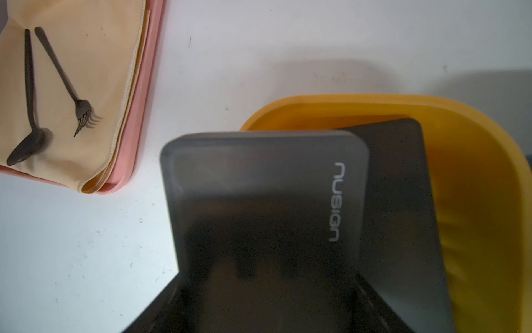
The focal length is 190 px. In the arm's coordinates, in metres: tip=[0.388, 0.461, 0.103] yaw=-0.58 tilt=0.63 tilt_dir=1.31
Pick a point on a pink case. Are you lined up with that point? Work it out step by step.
Pink case: pixel (120, 175)
Going straight down, the gripper lands at: (287, 234)
Gap right in the picture ≈ -0.187 m
Gap up in the picture ≈ 0.055 m
Picture right, in the arm's axes = (cos(yaw), sin(yaw)) = (cos(-0.58), sin(-0.58)) = (0.836, -0.548)
Picture up, in the arm's axes = (-sin(yaw), cos(yaw)) = (0.548, 0.836)
Move = gap right × picture right + gap up × picture up = -0.187 × (0.836, -0.548) + 0.055 × (0.548, 0.836) = (-0.126, 0.148) m
Target = tip + move = (0.388, 0.461) + (-0.126, 0.148) = (0.262, 0.609) m
Length of the move = √((-0.126)² + 0.148²) = 0.194 m
Lined up (within 0.02 m)? 0.194 ≥ 0.02, so no
